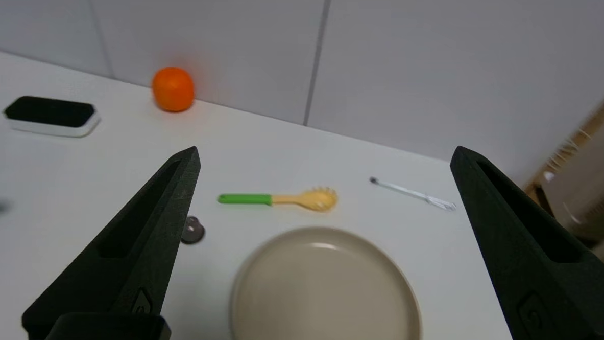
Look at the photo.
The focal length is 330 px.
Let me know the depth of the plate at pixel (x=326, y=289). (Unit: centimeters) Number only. 40.8
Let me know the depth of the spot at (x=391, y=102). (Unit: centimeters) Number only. 56.2
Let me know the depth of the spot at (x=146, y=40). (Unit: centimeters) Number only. 58.6
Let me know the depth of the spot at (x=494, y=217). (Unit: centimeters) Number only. 10.1
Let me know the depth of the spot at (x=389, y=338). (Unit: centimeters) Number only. 37.5
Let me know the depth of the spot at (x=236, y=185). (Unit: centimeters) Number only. 51.4
